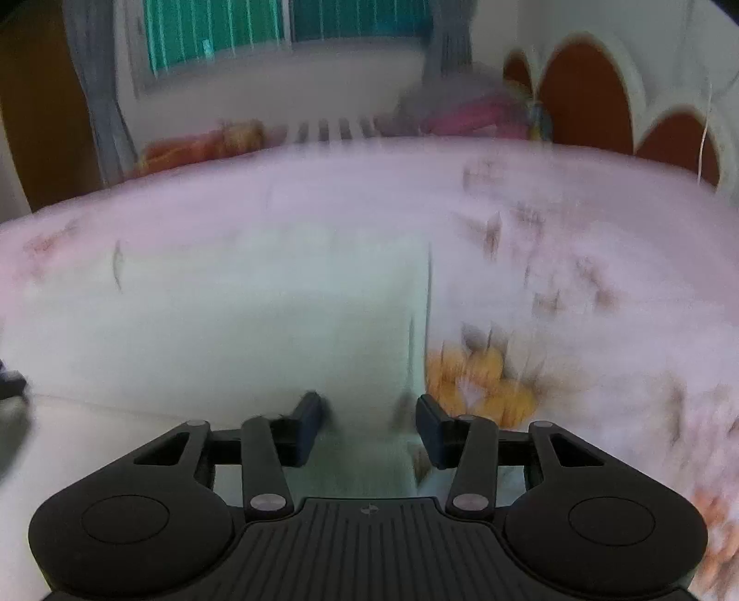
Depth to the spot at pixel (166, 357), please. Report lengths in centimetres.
18.0 centimeters.

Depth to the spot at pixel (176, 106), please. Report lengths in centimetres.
136.0 centimeters.

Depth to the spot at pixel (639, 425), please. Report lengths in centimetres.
14.0 centimeters.

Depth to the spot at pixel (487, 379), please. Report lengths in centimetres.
17.2 centimeters.

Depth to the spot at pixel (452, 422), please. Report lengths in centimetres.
9.9 centimeters.

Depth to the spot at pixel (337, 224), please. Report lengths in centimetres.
27.7 centimeters.

